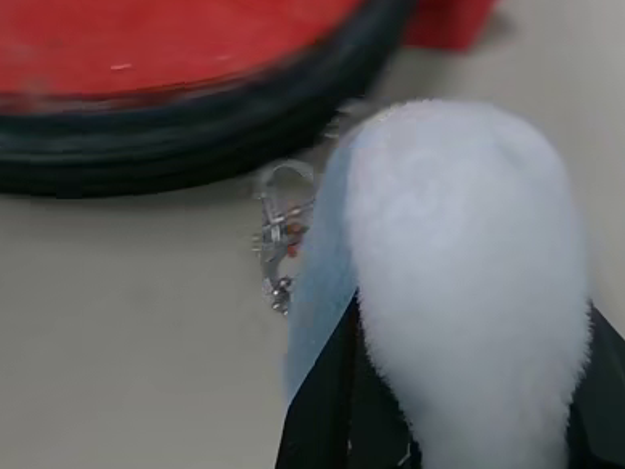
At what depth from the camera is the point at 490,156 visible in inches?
2.74

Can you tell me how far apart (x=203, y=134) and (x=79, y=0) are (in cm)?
4.4

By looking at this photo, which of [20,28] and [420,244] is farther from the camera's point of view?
[20,28]

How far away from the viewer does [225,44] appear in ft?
0.489

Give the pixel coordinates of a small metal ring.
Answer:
(281, 233)

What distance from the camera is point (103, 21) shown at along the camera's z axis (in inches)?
5.86

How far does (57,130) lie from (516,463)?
116 mm

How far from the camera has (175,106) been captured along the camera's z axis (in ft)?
0.468

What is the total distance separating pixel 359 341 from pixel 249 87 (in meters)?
0.090

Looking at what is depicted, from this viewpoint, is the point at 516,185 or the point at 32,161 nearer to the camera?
the point at 516,185

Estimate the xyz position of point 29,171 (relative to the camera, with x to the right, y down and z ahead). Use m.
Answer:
(-0.059, -0.014, 0.141)

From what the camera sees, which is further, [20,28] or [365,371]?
[20,28]

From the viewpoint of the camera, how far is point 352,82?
155 mm

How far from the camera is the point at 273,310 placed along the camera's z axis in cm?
14.8

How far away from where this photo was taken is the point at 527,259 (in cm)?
6.6

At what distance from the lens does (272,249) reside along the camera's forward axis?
15.2 cm

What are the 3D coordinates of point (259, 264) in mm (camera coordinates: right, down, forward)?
(-12, 7, 151)

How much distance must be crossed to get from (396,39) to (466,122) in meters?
0.097
